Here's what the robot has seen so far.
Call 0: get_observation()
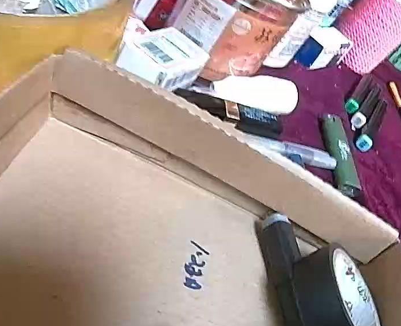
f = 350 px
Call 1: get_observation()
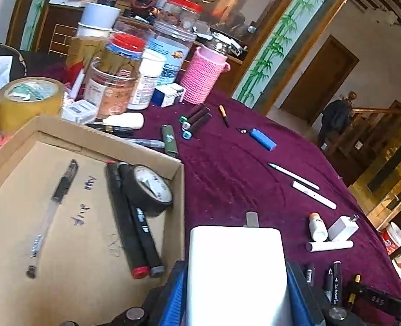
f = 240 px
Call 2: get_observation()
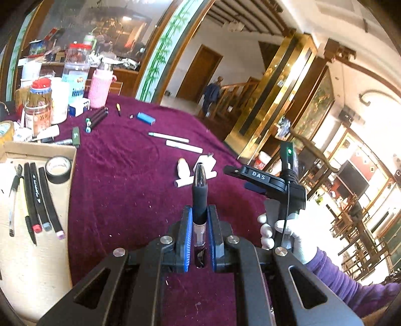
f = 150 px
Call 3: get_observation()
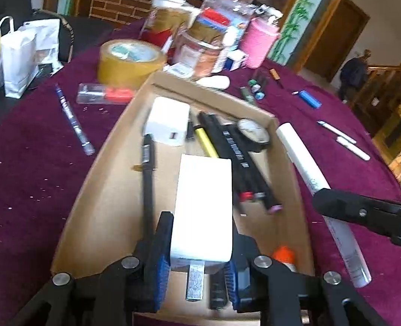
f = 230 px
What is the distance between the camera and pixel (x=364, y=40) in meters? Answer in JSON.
{"result_m": 3.608}
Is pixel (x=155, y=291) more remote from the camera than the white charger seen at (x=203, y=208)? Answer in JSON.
{"result": false}
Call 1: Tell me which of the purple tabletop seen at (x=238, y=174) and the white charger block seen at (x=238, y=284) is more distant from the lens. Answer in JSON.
{"result": "purple tabletop"}
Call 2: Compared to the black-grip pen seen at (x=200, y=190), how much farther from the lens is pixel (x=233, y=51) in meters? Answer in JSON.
{"result_m": 3.821}
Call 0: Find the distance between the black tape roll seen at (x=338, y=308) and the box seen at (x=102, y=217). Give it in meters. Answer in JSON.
{"result_m": 0.106}
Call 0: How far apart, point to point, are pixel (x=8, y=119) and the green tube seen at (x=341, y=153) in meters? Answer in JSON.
{"result_m": 0.224}
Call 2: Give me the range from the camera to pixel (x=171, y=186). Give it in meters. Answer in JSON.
{"result_m": 0.326}
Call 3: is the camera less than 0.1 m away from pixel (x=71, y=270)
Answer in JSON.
{"result": false}
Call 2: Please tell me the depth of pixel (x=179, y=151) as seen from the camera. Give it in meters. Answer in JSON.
{"result_m": 0.462}
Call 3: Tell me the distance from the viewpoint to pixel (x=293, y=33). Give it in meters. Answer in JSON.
{"result_m": 1.268}
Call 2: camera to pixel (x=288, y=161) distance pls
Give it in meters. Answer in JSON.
{"result_m": 0.241}
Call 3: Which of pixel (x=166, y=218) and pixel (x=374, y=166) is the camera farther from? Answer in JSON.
{"result": "pixel (x=374, y=166)"}
